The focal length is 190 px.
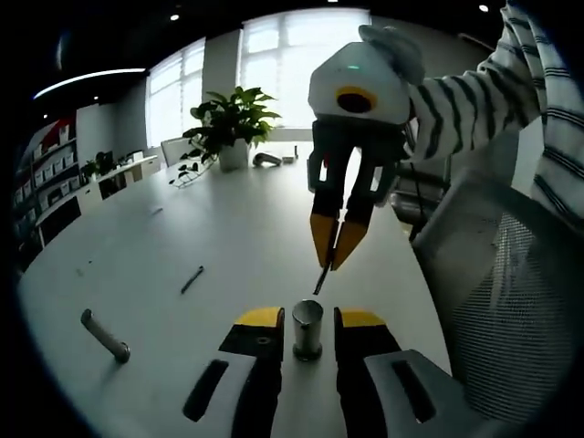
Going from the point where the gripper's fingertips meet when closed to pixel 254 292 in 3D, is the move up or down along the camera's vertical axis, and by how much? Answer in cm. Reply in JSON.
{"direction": "down", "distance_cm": 2.1}

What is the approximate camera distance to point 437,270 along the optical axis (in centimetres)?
23.3

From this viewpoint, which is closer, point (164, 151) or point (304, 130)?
point (164, 151)

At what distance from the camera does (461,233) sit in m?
0.214

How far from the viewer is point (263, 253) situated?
0.271 meters

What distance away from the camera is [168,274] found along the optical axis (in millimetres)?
217

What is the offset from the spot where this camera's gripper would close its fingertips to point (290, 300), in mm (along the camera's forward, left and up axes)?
(83, 20, -26)

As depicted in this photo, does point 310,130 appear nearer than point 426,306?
No

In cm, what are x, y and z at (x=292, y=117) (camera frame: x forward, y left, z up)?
(217.2, 16.8, 132.9)

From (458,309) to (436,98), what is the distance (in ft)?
0.812

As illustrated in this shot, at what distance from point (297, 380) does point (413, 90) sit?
0.287m

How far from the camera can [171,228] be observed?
326 mm

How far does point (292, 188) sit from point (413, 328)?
0.442 metres

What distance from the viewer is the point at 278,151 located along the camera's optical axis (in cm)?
118.2

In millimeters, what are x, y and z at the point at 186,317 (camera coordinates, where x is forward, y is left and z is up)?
(164, 130, -102)

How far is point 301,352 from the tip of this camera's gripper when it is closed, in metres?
0.051

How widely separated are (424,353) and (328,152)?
0.209m

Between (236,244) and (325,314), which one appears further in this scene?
(236,244)

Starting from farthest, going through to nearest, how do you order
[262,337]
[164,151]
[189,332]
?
[164,151] > [189,332] > [262,337]

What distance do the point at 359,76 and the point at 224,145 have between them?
68.3 centimetres

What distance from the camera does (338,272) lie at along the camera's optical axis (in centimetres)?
23.9

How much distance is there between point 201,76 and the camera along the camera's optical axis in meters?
2.064

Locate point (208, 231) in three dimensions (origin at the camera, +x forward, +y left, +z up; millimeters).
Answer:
(321, 177, -15)

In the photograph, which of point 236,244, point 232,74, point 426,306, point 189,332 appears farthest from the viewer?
point 232,74

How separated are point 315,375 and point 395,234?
0.268 meters

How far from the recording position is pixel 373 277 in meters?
0.228

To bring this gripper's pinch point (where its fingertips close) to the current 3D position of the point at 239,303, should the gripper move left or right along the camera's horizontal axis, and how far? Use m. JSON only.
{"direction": "left", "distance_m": 0.076}
